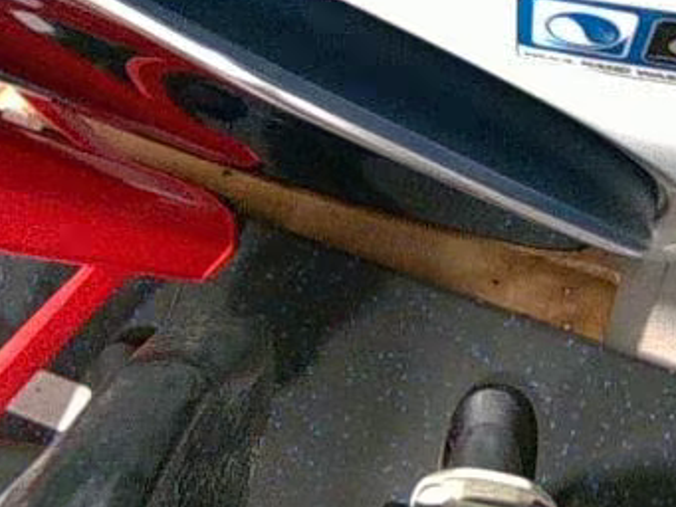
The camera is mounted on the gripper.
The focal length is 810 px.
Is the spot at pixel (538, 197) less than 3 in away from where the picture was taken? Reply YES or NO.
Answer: NO.
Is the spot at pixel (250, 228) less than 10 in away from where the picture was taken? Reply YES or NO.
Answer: NO.
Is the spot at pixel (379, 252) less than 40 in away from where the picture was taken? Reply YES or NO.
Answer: YES.
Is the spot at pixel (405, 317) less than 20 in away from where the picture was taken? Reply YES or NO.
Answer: NO.
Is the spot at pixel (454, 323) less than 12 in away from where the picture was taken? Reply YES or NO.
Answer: NO.
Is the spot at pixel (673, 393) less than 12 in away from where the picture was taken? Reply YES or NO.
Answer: NO.
